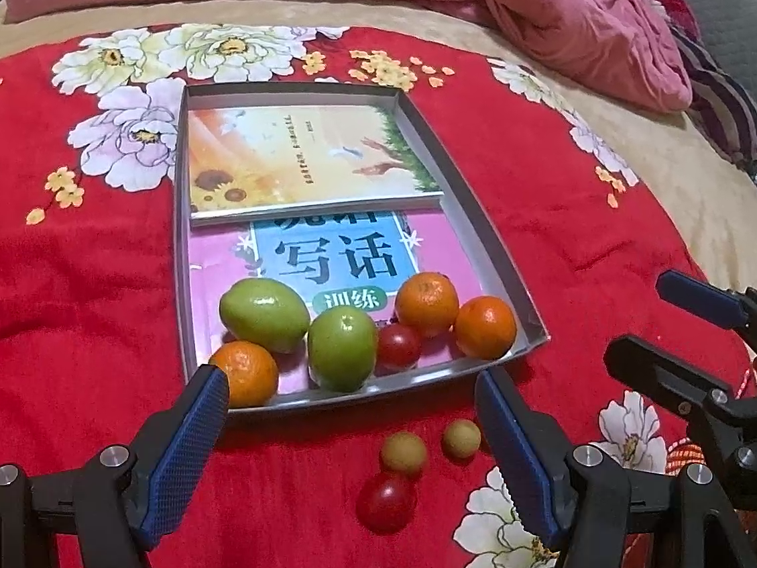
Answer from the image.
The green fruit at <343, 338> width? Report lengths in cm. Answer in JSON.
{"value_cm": 3.5}

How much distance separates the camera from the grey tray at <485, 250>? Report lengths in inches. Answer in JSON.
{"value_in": 12.3}

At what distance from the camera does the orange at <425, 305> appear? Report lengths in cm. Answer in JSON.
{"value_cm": 24.7}

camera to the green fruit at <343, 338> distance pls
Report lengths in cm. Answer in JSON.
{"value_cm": 20.2}

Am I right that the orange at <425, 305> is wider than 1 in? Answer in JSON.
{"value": true}

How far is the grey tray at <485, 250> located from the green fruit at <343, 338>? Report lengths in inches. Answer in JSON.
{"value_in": 6.3}

